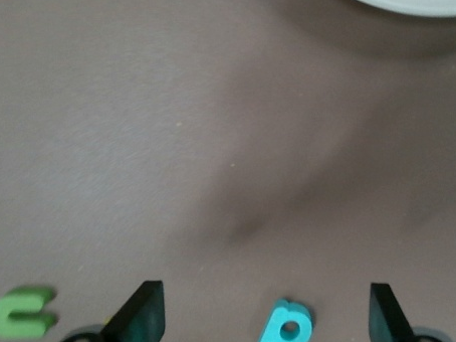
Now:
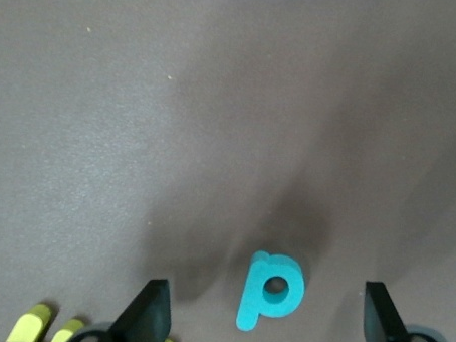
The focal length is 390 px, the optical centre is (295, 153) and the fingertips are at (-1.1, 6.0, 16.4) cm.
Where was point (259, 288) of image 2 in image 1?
[277, 327]
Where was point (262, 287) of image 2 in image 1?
[280, 327]
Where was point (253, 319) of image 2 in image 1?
out of view
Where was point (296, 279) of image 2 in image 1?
[306, 324]
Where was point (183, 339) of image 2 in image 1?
out of view
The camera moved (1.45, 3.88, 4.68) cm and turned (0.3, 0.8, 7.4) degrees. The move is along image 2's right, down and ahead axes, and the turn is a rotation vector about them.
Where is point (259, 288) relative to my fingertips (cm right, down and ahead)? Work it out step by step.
In image 1: (277, 327)
Lens distortion: small
Without the rotation = (277, 327) rotated by (-0.3, -0.8, -7.4) degrees = (294, 331)
Disparity in y = 331 − 288 = 43 px
Pixels from centre = 331 − 153 = 178 px
Depth = (focal length × move down − pixels from centre × move ahead) / disparity = (390 × 3.88 − 178 × 4.68) / 43 = (1513.2 − 833.04) / 43 = 680.16 / 43 = 15.8 cm
Right of the camera = (x − centre x) × depth / focal length = (259 − 295) × 15.8 / 390 = -1.5 cm
Down from the camera = (y − centre y) × depth / focal length = (288 − 153) × 15.8 / 390 = 5.5 cm
Offset = (right, down, depth) − fingertips = (-1.5, 5.5, 15.8) − (-1.1, 6.0, 16.4) = (-0.4, -0.5, -0.6) cm
Is that point where the fingertips would close? yes
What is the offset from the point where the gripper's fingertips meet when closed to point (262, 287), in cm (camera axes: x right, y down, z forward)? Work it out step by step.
In image 1: (280, 327)
Lens distortion: small
Without the rotation = (280, 327) rotated by (-0.3, -0.8, -7.4) degrees = (297, 330)
Disparity in y = 330 − 287 = 43 px
Pixels from centre = 330 − 153 = 177 px
Depth = (focal length × move down − pixels from centre × move ahead) / disparity = (390 × 3.88 − 177 × 4.68) / 43 = (1513.2 − 828.36) / 43 = 684.84 / 43 = 15.9 cm
Right of the camera = (x − centre x) × depth / focal length = (262 − 295) × 15.9 / 390 = -1.3 cm
Down from the camera = (y − centre y) × depth / focal length = (287 − 153) × 15.9 / 390 = 5.5 cm
Offset = (right, down, depth) − fingertips = (-1.3, 5.5, 15.9) − (-1.1, 6.0, 16.4) = (-0.2, -0.5, -0.5) cm
Is that point where the fingertips would close? yes
